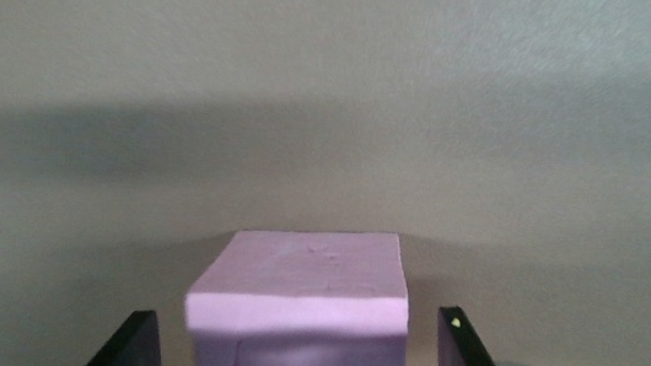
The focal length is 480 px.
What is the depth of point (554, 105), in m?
0.175
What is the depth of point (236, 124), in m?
0.184
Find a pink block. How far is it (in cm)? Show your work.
Pixel: (296, 315)
Edge pixels: (191, 332), (405, 332)
Apparent size = 405 - 191 = 214 px
Real size ≈ 6.0 cm
Distance = focal length * real size / apparent size = 480 * 6.0 / 214 = 13.5 cm
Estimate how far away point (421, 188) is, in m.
0.182
